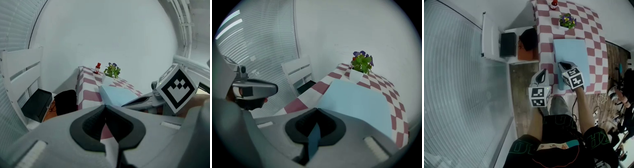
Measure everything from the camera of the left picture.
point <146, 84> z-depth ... 122.9 cm
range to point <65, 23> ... 36.8 cm
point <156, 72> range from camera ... 118.8 cm
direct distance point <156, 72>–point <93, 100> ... 158.9 cm
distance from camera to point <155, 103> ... 10.9 cm
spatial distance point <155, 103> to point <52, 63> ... 81.1 cm
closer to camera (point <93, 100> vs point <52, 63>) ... point <93, 100>
